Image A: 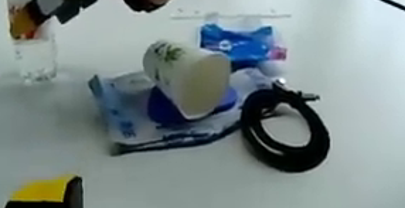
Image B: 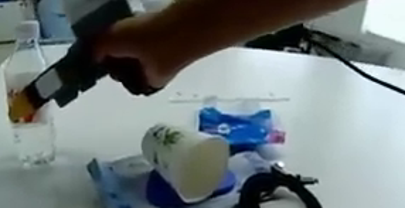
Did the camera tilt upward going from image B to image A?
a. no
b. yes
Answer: a. no
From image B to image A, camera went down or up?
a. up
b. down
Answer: b. down
